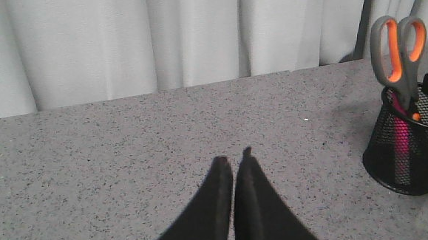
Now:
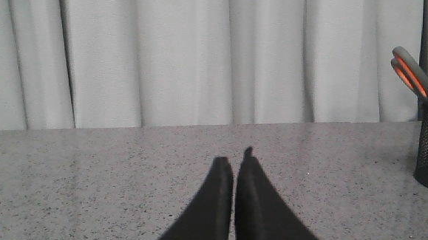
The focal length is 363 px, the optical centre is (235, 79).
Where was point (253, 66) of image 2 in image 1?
[178, 18]
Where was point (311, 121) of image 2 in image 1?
[247, 70]
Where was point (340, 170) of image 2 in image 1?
[289, 165]
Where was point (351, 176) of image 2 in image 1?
[301, 175]
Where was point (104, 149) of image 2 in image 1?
out of view
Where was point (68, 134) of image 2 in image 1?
out of view
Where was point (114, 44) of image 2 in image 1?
out of view
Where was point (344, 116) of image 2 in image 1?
[283, 64]
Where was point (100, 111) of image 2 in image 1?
out of view
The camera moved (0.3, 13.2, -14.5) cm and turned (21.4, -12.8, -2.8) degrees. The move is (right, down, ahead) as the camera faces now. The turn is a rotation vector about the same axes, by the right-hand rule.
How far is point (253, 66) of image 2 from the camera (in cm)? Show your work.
Match in image 1: (178, 18)
Lens distortion: small
Without the rotation = (178, 18) rotated by (-21.4, 12.8, 2.8) degrees = (260, 155)
Disparity in y = 155 - 66 = 89 px
Pixels from centre = 155 - 79 = 76 px
Depth = (focal length × move down - pixels from centre × move ahead) / disparity = (363 × 13.2 - 76 × (-14.5)) / 89 = (4791.6 - (-1102)) / 89 = 5893.6 / 89 = 66.2 cm
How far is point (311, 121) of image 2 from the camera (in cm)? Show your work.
Match in image 1: (247, 70)
Lens distortion: small
Without the rotation = (247, 70) rotated by (-21.4, 12.8, 2.8) degrees = (332, 217)
Disparity in y = 217 - 121 = 96 px
Pixels from centre = 217 - 79 = 138 px
Depth = (focal length × move down - pixels from centre × move ahead) / disparity = (363 × 13.2 - 138 × (-14.5)) / 96 = (4791.6 - (-2001)) / 96 = 6792.6 / 96 = 70.8 cm
